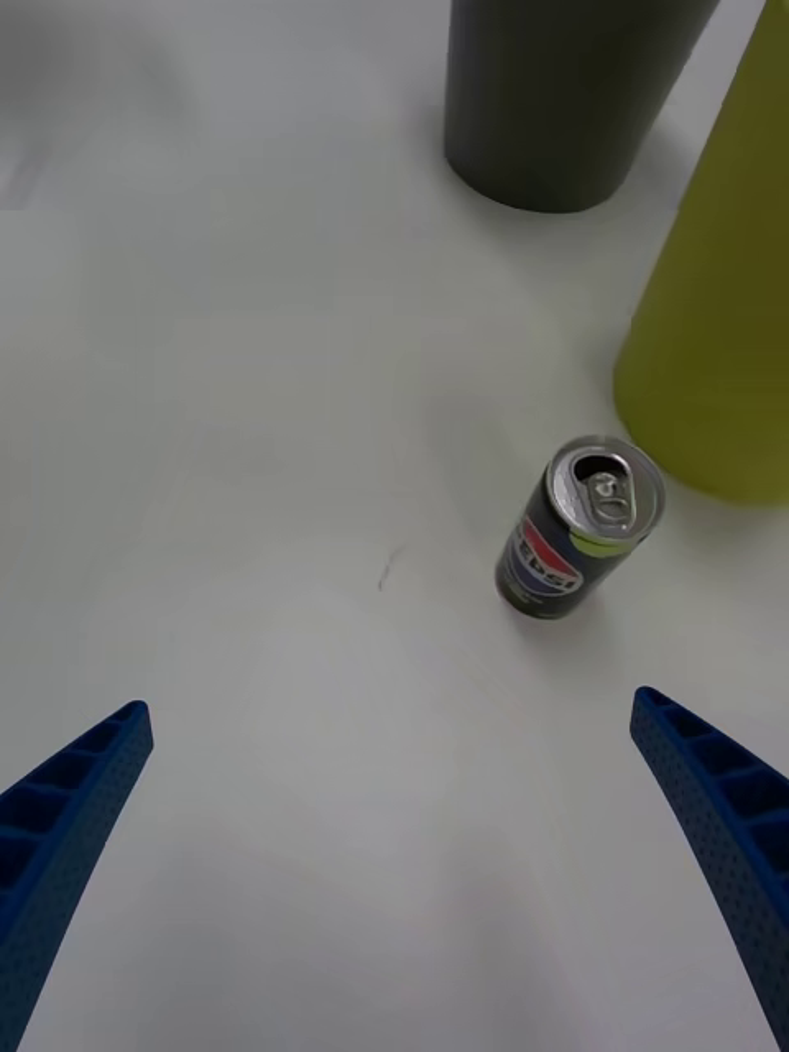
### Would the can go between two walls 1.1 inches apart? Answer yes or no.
No.

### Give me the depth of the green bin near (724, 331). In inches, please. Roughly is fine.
12 inches.

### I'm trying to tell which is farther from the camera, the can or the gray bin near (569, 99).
The gray bin.

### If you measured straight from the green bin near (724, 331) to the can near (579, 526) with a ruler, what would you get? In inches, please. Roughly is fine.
5 inches.

